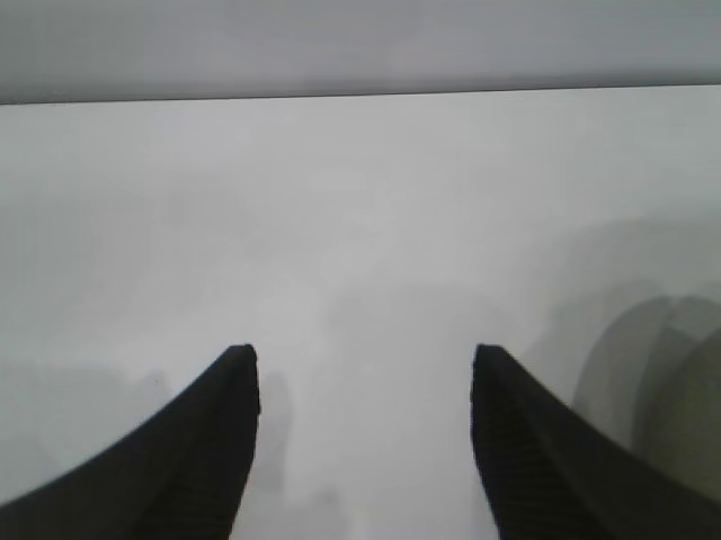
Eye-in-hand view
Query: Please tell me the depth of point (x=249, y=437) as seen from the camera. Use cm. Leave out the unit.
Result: 11.3
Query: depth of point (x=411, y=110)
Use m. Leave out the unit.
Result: 0.350
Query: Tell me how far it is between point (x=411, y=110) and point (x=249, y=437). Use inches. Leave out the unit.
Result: 10.7
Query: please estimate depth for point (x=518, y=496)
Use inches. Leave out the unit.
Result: 3.7
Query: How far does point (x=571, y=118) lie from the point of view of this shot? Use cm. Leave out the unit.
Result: 39.3
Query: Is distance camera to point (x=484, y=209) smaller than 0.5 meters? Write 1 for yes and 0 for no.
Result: 1
